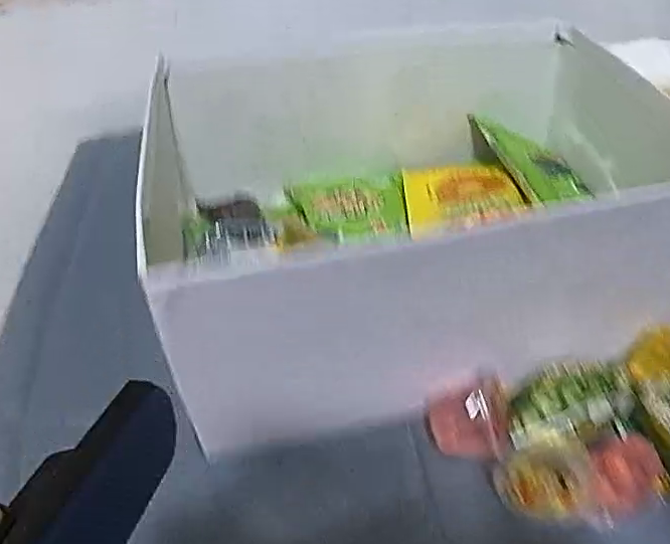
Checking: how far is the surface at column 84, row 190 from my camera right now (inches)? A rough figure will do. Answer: 18 inches.
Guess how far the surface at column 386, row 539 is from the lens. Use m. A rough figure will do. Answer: 0.26 meters.
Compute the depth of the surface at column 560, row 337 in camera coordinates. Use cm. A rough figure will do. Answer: 29 centimeters.
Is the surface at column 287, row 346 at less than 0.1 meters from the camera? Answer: No.
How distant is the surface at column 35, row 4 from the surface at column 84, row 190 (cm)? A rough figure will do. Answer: 18 centimeters.
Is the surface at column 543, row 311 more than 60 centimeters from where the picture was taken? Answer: No.
